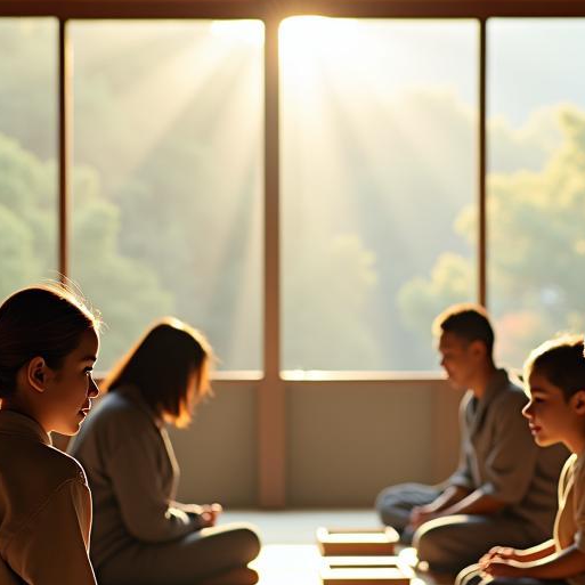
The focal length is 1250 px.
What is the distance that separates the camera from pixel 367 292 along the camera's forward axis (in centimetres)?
1721

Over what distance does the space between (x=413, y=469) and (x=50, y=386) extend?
407cm

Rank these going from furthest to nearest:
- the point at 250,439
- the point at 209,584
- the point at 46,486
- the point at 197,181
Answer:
the point at 197,181 → the point at 250,439 → the point at 209,584 → the point at 46,486

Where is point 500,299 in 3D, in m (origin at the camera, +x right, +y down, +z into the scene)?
(2.77, 0.09, 16.73)

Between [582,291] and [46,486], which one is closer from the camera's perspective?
[46,486]

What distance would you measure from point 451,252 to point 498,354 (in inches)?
62.9

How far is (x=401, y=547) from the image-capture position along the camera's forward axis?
15.0 feet

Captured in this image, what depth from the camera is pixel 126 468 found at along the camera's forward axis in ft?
12.2

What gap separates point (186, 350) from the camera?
12.3ft

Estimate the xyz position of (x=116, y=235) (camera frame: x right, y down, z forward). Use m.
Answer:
(-2.20, -0.71, 15.81)

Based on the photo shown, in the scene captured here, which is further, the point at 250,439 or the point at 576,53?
the point at 576,53

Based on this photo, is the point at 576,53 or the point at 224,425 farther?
the point at 576,53

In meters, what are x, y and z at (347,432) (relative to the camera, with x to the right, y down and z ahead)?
(0.26, 0.67, 5.97)

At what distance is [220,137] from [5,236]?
3162 millimetres

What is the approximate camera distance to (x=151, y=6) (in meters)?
5.95

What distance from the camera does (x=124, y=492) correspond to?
3.73 meters

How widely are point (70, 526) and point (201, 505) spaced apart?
3.91m

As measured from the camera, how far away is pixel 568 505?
9.78 feet

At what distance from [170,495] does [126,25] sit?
13220 mm

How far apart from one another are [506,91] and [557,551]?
622 inches

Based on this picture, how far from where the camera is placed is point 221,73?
16.8m

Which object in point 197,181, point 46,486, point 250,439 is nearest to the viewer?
point 46,486

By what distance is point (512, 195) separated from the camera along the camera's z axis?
55.2 ft
